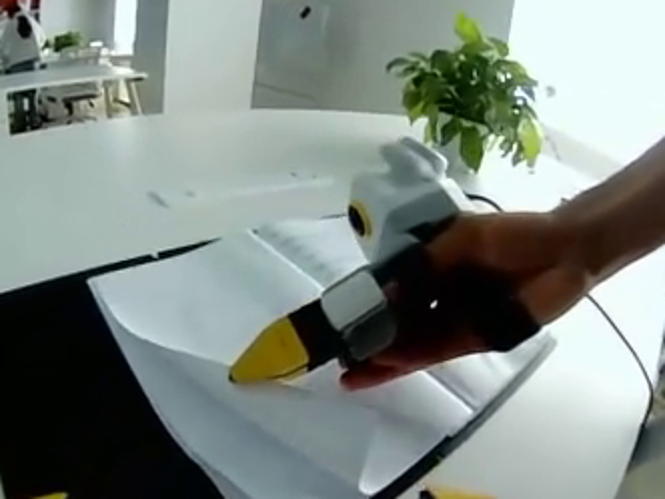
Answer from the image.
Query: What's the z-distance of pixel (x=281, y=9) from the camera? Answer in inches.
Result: 128.6 in from the camera.
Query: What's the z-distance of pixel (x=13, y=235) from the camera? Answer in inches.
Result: 15.3 in from the camera.
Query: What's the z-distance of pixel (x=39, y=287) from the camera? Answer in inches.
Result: 12.6 in from the camera.
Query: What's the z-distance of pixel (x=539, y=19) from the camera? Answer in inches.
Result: 83.0 in from the camera.
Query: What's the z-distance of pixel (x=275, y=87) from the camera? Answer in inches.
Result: 140.7 in from the camera.
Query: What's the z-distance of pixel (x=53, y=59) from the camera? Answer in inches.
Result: 136.0 in from the camera.
